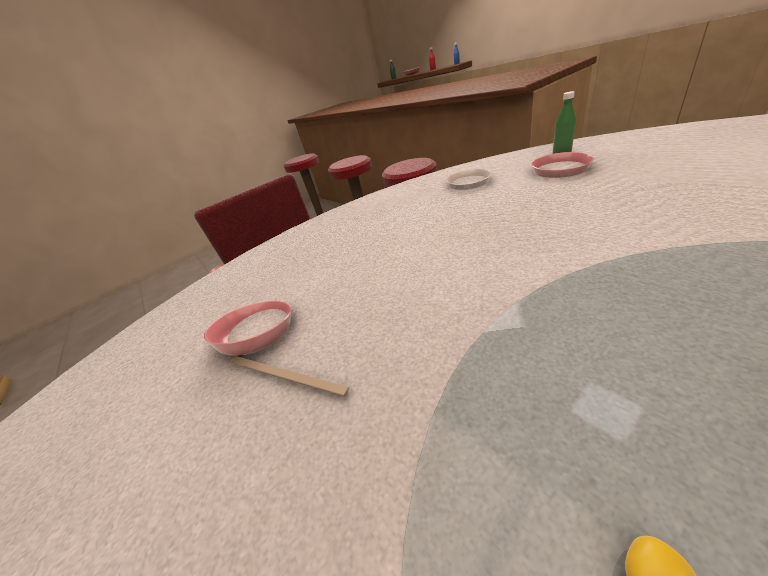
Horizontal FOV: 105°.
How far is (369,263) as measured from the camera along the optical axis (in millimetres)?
752

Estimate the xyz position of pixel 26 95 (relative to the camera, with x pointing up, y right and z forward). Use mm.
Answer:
(1509, -2803, 2338)

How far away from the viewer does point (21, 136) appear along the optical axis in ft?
7.833

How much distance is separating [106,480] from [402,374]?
451mm

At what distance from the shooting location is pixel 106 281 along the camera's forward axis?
9.906ft

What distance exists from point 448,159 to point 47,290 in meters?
3.770

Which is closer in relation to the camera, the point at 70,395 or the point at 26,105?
the point at 70,395

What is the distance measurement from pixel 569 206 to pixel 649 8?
2.576 meters

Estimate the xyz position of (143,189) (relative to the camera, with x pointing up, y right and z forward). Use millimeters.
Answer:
(980, -2393, 2967)

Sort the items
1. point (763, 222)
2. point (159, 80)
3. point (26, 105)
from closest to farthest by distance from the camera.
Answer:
point (763, 222) → point (26, 105) → point (159, 80)

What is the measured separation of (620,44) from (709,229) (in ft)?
8.755

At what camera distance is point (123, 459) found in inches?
17.68

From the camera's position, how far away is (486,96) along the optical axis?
1656mm

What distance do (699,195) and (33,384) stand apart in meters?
3.597

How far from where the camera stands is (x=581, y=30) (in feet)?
7.832

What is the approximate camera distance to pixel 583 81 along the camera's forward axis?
183.6 centimetres

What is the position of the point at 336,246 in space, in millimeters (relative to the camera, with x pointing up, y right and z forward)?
(121, -139, 873)

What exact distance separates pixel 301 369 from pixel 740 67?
319.5 cm

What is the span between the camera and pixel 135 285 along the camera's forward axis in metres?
3.114

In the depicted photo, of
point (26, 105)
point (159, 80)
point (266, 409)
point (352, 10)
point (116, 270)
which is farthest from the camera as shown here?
point (352, 10)

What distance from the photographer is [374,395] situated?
0.441 meters

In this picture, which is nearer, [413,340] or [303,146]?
[413,340]

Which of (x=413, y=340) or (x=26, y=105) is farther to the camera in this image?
(x=26, y=105)
